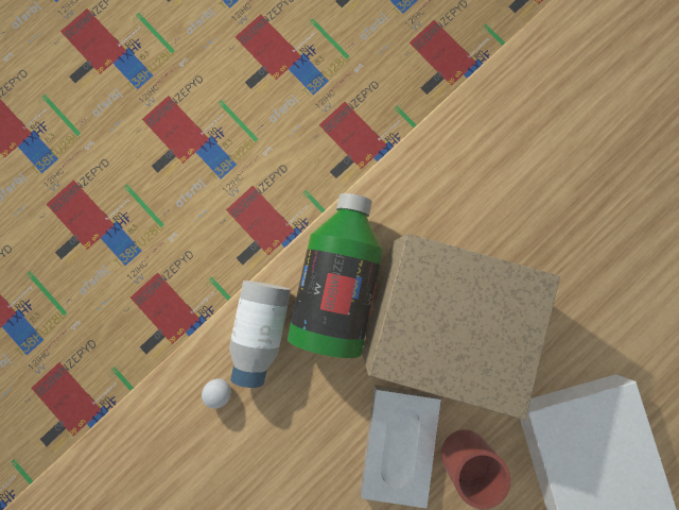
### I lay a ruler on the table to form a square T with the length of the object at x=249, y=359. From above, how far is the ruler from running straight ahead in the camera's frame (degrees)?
Around 79°

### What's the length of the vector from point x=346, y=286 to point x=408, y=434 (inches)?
Around 6 inches

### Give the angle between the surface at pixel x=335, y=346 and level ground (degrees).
Around 16°

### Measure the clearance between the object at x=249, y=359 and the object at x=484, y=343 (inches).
Around 3 inches

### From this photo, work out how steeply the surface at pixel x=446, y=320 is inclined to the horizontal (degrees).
Around 0°

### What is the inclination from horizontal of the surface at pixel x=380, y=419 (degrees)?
Around 0°

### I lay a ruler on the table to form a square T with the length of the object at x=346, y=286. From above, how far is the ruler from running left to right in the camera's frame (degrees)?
Around 9°

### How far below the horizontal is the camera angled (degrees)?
Around 87°

